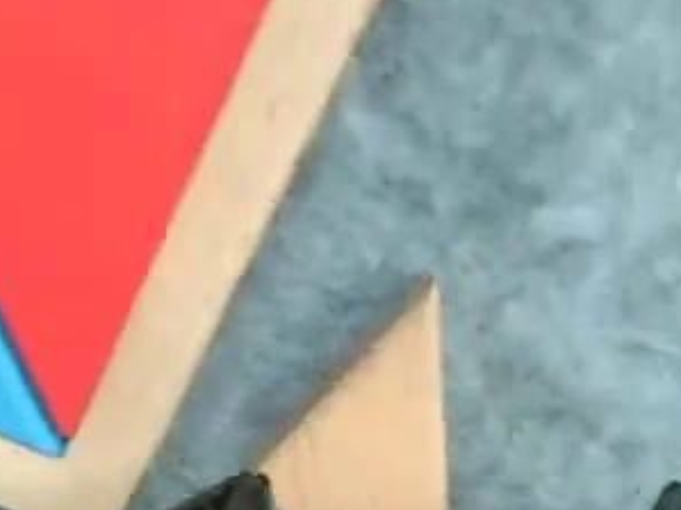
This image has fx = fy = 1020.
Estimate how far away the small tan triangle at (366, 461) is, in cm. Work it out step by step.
True size ~ 2.3 cm
Edge pixels: (260, 467), (444, 458)
Size in pixels = sqrt((444 - 260)**2 + (467 - 458)**2) = 184 px
Distance = focal length * true size / size in pixels = 1020 * 2.3 / 184 = 12.8 cm
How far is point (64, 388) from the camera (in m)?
0.119
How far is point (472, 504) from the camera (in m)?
0.135
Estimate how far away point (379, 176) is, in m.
0.118
